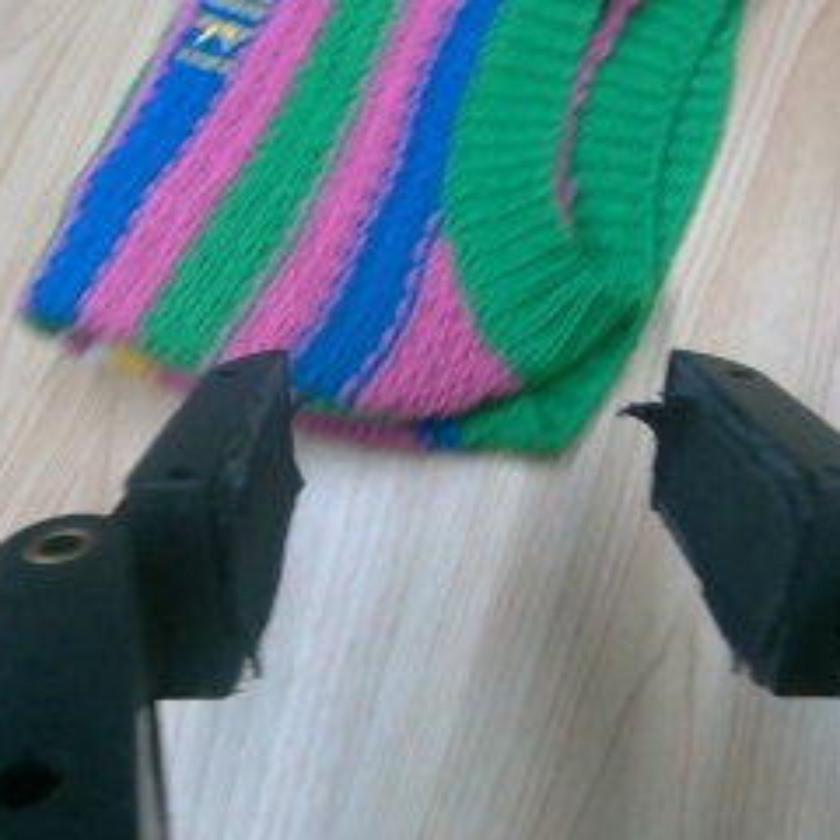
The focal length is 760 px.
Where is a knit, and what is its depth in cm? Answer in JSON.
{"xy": [390, 183], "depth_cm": 15.6}
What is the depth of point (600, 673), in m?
0.131
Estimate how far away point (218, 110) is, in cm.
16.4
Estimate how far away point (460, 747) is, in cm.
13.4
